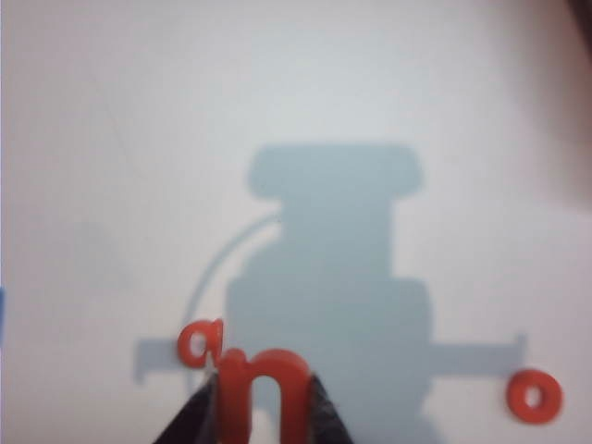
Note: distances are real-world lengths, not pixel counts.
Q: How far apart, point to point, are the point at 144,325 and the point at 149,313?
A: 0.6 cm
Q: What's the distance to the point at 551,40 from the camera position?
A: 20.8 cm
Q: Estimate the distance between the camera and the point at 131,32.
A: 21.9 cm
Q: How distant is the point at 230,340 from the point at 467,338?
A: 11.5 cm
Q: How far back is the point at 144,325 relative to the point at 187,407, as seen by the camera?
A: 12.7 cm
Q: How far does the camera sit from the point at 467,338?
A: 20.3 cm
